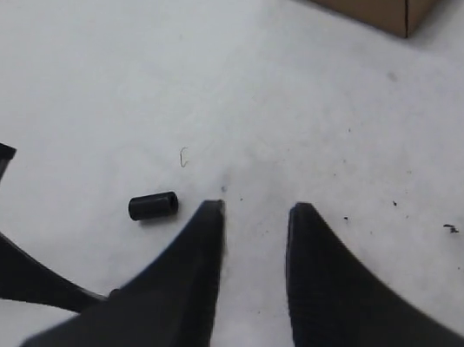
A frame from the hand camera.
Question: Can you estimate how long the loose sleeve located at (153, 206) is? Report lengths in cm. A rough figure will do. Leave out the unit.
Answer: 4

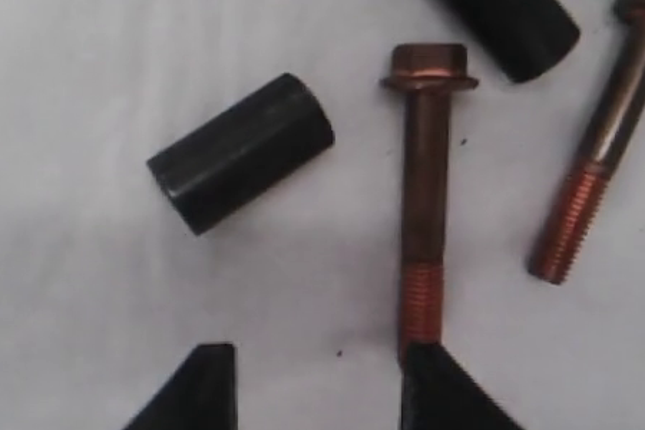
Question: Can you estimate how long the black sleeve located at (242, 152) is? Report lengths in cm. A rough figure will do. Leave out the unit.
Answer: 4

